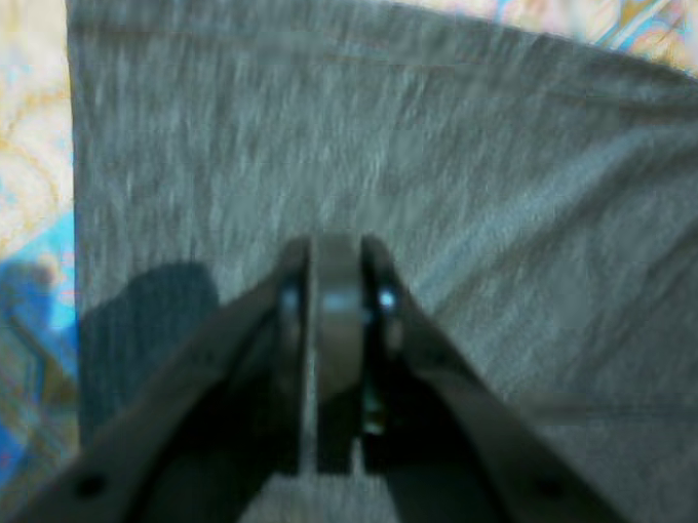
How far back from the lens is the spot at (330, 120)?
23.5 centimetres
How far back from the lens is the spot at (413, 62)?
25.3 centimetres
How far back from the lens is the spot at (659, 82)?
33.0 centimetres
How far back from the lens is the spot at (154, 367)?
20.3 centimetres
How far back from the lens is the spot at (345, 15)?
23.6 centimetres
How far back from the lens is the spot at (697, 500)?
34.1 centimetres
